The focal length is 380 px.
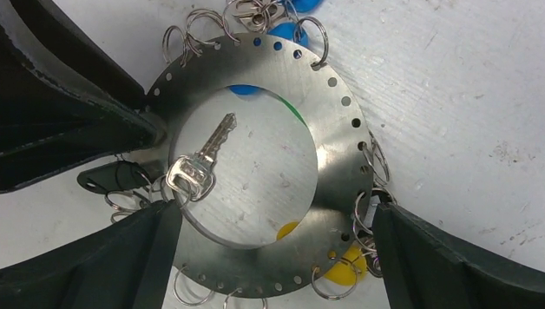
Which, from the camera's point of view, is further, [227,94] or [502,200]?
[227,94]

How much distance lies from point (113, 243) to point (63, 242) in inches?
6.72

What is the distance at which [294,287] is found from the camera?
193mm

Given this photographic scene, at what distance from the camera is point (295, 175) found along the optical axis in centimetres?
20.1

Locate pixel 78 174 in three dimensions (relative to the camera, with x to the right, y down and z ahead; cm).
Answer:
(-12.0, 1.2, 23.5)

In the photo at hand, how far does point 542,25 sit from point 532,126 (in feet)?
0.155

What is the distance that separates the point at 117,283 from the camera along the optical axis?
0.095 meters

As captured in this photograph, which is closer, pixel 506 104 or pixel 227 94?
pixel 506 104

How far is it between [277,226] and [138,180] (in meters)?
0.084

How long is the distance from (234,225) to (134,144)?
68mm

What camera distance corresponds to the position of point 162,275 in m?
0.133

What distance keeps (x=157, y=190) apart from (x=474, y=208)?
17.0 centimetres

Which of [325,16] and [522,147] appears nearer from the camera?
[522,147]

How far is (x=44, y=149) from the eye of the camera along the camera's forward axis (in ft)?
0.544

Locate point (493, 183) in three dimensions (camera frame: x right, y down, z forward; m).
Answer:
(0.106, 0.014, 0.176)

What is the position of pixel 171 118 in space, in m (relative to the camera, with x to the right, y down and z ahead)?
(-0.057, -0.020, 0.215)

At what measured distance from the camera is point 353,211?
0.608ft

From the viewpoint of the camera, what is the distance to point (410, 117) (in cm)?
18.7

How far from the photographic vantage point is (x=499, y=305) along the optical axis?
0.065 m

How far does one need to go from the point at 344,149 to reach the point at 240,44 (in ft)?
0.252

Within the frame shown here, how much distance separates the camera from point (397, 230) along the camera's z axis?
119mm
